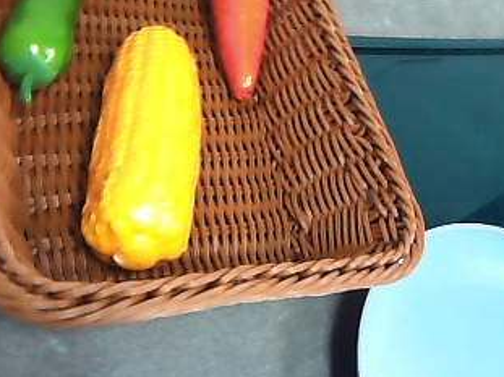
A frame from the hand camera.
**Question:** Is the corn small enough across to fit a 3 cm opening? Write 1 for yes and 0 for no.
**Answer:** 0

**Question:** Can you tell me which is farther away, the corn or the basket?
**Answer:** The basket.

